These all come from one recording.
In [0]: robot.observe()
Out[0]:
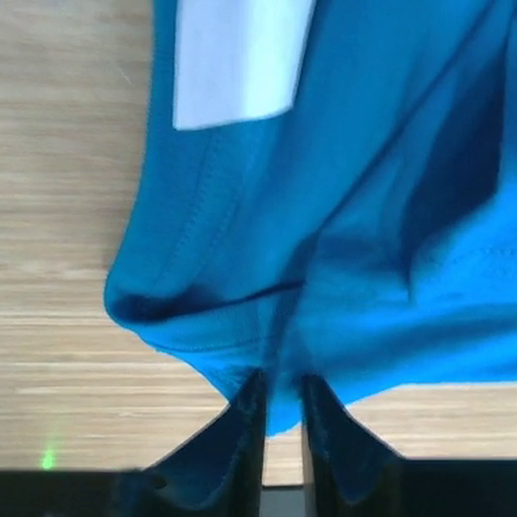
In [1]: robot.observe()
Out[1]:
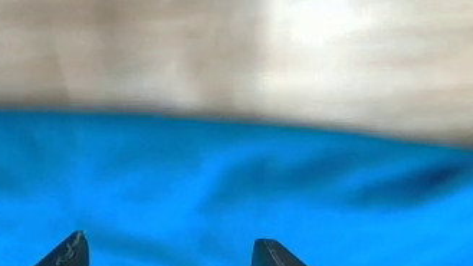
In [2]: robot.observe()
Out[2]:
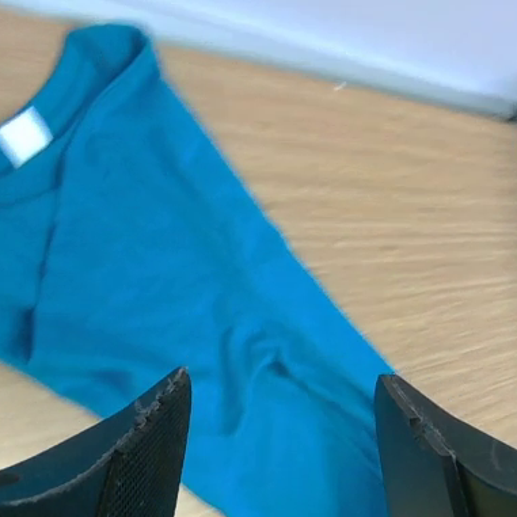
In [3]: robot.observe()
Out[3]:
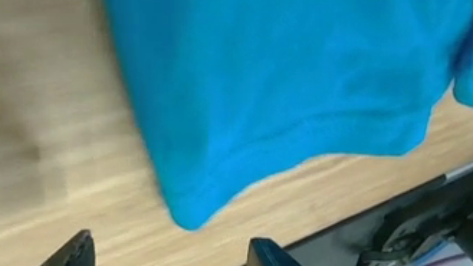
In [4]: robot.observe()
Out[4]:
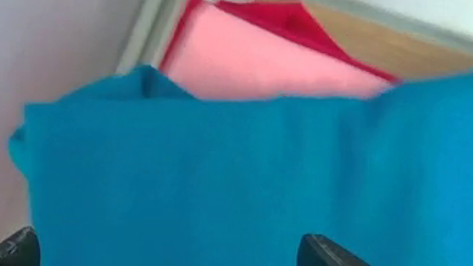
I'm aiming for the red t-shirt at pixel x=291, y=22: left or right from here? right
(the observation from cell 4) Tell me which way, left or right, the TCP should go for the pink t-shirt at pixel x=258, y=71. right
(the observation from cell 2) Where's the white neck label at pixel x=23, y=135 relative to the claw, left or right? left
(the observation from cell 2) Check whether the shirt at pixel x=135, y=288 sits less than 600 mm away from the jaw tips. Yes
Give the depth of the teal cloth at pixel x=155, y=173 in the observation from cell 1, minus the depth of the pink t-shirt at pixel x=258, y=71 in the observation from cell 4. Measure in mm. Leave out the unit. -37
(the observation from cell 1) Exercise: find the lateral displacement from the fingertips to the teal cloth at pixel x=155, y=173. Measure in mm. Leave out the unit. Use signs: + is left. +6
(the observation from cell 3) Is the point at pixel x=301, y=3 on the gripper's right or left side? right
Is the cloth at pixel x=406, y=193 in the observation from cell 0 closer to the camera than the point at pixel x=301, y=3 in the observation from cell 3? Yes
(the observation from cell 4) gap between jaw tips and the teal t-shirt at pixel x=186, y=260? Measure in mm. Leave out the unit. 37
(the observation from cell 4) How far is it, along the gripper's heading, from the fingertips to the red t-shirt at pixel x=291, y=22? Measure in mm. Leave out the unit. 126
